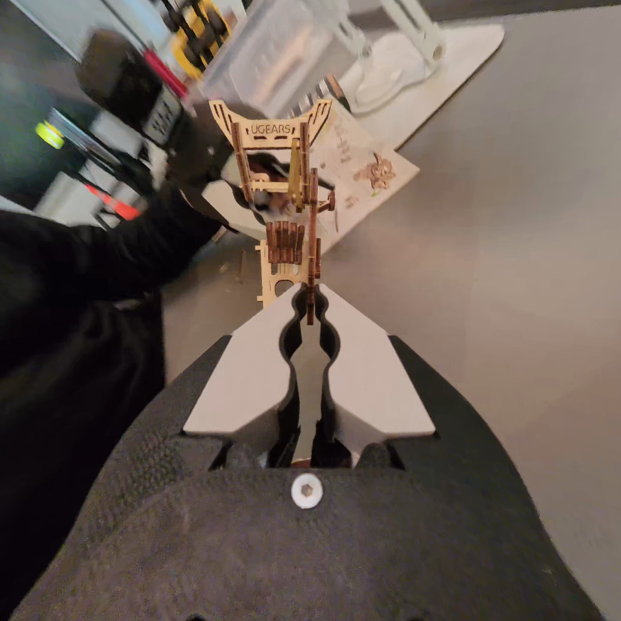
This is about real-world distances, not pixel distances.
Any idea how far pixel (397, 208) is from pixel (69, 481)?
442 millimetres
Can you tell how much farther the camera is from pixel (69, 481) than from pixel (460, 366)?
114 millimetres
If I'm looking through this camera, how far away is pixel (72, 598)?
38 millimetres
